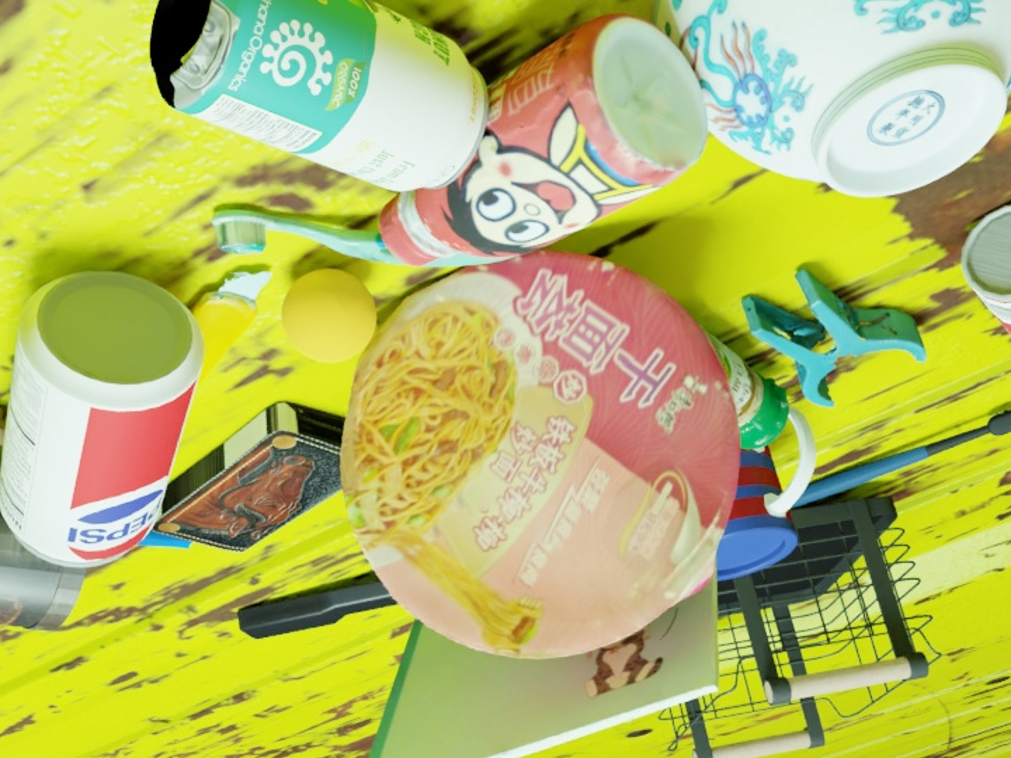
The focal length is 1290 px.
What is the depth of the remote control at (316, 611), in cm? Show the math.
Opposite edges: (239, 627), (386, 589)
True span across the view ~ 10.2 cm
Span in pixels = sqrt((386 - 239)**2 + (627 - 589)**2) = 152 px
Distance from the camera = focal length * true span / span in pixels = 1290 * 10.2 / 152 = 86.6 cm
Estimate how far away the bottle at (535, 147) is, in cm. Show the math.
Opposite edges: (381, 240), (690, 68)
True span across the view ~ 12.9 cm
Span in pixels = sqrt((690 - 381)**2 + (240 - 68)**2) = 354 px
Distance from the camera = focal length * true span / span in pixels = 1290 * 12.9 / 354 = 47.0 cm
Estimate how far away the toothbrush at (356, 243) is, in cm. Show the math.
Opposite edges: (215, 239), (495, 258)
True span across the view ~ 11.6 cm
Span in pixels = sqrt((495 - 215)**2 + (258 - 239)**2) = 281 px
Distance from the camera = focal length * true span / span in pixels = 1290 * 11.6 / 281 = 53.3 cm
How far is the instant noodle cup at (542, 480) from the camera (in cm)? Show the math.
Opposite edges: (539, 251), (539, 657)
True span across the view ~ 18.7 cm
Span in pixels = 657 - 251 = 406 px
Distance from the camera = focal length * true span / span in pixels = 1290 * 18.7 / 406 = 59.4 cm
